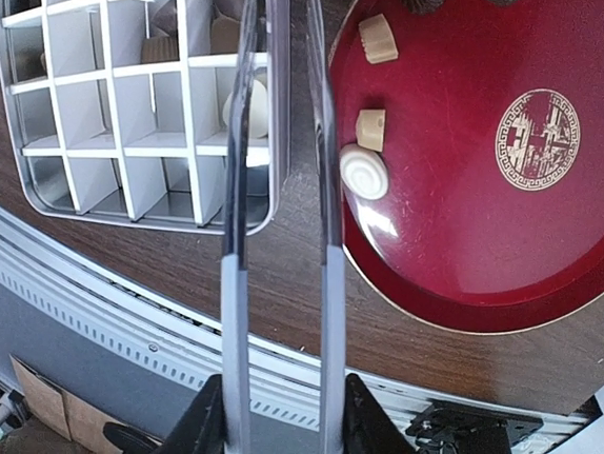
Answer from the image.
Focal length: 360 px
Operator: To end up at the white divided box at (120, 135), should the red plate at (485, 238) be nudged left or right?
Robot: left
Operator: If the red plate at (485, 238) were slid to the white divided box at (120, 135), which way would it move in the image, down or up?
Robot: up
